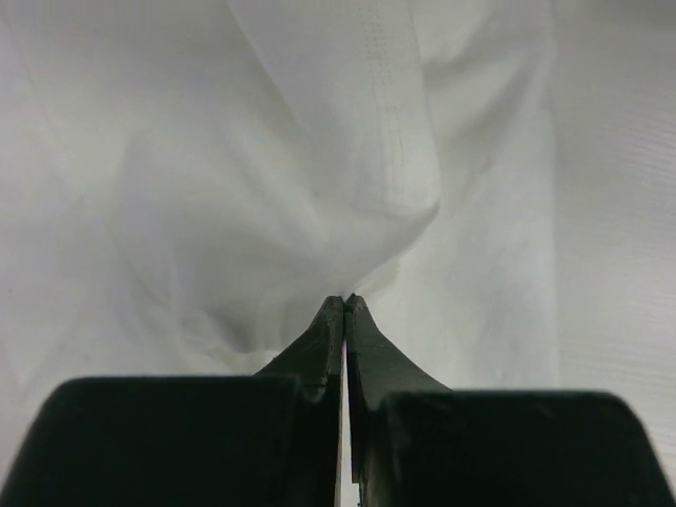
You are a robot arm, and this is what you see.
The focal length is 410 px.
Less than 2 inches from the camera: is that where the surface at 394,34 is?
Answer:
No
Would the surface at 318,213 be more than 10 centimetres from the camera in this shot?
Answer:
Yes
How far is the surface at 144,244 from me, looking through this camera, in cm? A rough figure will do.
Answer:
17
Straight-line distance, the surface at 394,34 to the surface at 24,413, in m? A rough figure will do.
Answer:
0.22
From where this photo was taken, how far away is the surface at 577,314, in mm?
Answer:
193
